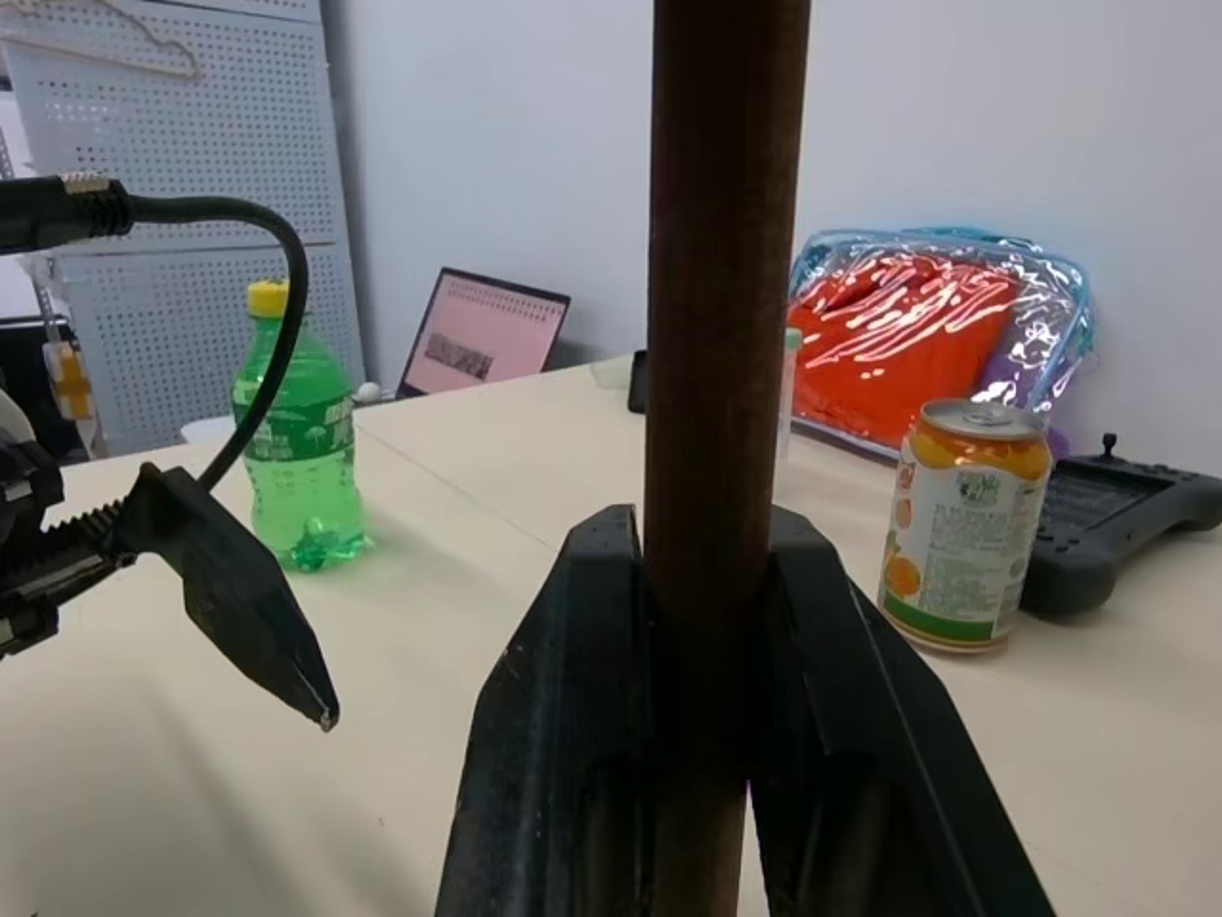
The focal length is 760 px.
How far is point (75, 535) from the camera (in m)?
0.181
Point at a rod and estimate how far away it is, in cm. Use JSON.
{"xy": [728, 56], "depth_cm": 6.1}
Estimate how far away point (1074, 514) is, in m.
0.456
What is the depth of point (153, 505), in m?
0.178
